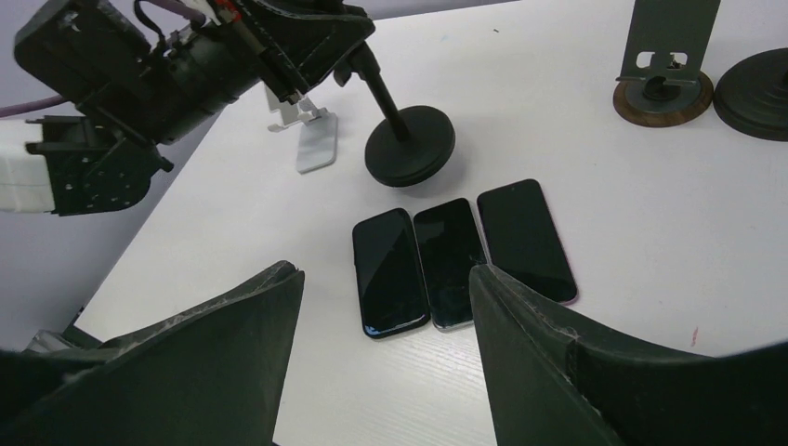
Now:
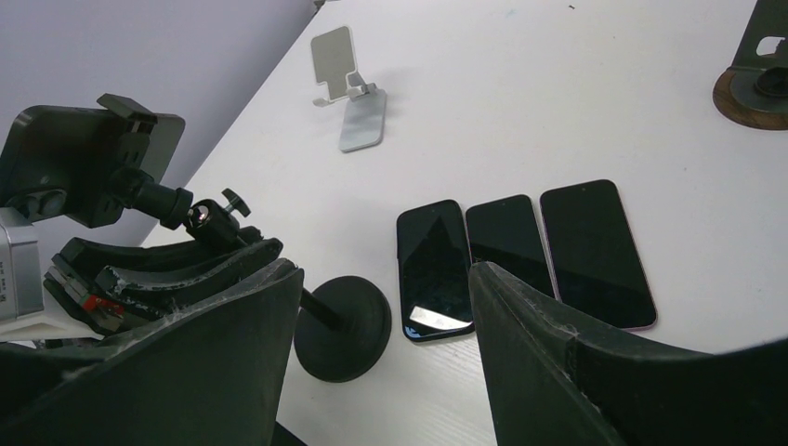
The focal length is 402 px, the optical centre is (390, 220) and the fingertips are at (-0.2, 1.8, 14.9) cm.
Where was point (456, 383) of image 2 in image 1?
[416, 373]
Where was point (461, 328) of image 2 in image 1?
[414, 322]
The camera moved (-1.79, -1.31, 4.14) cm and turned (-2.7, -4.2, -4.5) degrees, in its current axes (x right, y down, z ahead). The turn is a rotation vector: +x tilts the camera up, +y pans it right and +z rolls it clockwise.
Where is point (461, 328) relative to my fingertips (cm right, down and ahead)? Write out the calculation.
Match in image 1: (414, 322)
Lens distortion: small
With the camera's turn undone = (414, 322) rotated by (2.7, 4.2, 4.5) degrees = (436, 305)
Shift in x = 436 − 461 = -25 px
Pixels from centre = 436 − 390 = 46 px
Depth = (focal length × move right − pixels from centre × move ahead) / shift = (402 × (-1.79) − 46 × 4.14) / (-25) = (-719.58 − 190.44) / (-25) = -910.02 / (-25) = 36.4 cm
Right of the camera = (x − centre x) × depth / focal length = (461 − 390) × 36.4 / 402 = 6.4 cm
Down from the camera = (y − centre y) × depth / focal length = (328 − 220) × 36.4 / 402 = 9.8 cm
Offset = (right, down, depth) − fingertips = (6.4, 9.8, 36.4) − (-0.2, 1.8, 14.9) = (6.6, 8.0, 21.5) cm
Would closing now pinch that exact spot? no
